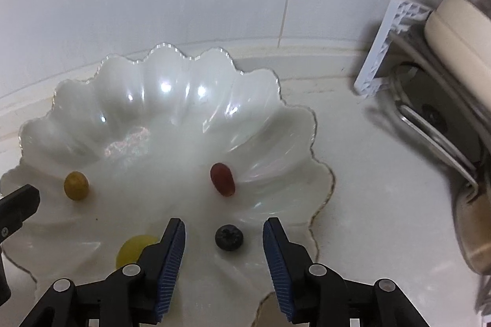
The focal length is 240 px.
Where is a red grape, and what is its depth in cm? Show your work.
Location: (223, 179)
Edge pixels: (215, 163), (231, 195)
Size in the image = √((231 − 215)² + (195 − 163)²) = 36 px
Real size ≈ 3.3 cm
Depth = focal length × real size ÷ size in the image = 240 × 3.3 ÷ 36 = 22.0 cm
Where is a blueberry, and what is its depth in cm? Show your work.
Location: (229, 237)
Edge pixels: (217, 230), (240, 247)
Size in the image = √((240 − 217)² + (247 − 230)²) = 29 px
Real size ≈ 2.4 cm
Depth = focal length × real size ÷ size in the image = 240 × 2.4 ÷ 29 = 19.9 cm
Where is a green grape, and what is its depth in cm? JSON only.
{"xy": [133, 248], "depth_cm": 15.1}
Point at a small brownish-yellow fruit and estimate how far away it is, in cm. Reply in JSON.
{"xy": [75, 186], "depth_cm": 19.8}
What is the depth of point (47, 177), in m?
0.199
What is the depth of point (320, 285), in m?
0.065
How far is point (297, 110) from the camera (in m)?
0.207
